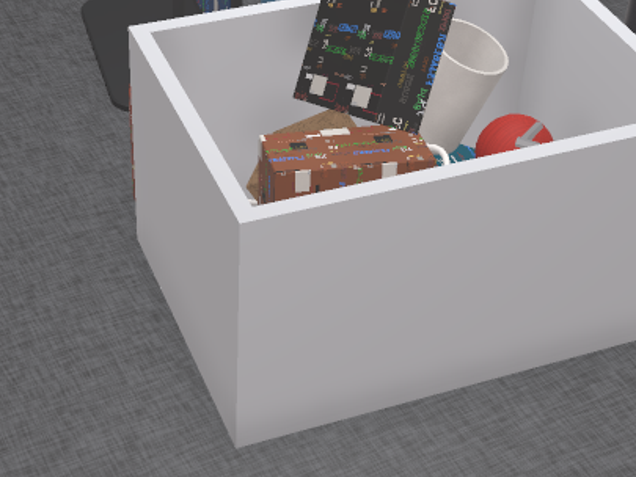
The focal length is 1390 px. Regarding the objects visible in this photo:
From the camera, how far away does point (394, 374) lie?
1.07m

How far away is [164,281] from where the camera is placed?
1.17 m

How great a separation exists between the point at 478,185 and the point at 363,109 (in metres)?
0.10

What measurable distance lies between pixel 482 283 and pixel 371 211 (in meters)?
0.14

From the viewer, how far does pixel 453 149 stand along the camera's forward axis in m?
1.19

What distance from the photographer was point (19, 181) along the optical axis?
1290mm

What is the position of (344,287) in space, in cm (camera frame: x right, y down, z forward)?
(1.9, 3.5, 99.1)

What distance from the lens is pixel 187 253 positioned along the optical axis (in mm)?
1067

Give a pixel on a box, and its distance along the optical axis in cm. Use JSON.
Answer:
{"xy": [374, 54], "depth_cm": 99.9}

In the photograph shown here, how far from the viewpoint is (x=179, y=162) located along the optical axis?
103.0cm

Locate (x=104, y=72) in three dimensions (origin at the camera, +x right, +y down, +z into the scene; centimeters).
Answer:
(-21.9, -17.0, 141.9)

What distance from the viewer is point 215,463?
1042 millimetres

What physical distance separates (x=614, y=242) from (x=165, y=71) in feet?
1.21

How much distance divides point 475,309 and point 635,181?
153 mm

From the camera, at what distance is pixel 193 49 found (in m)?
1.11
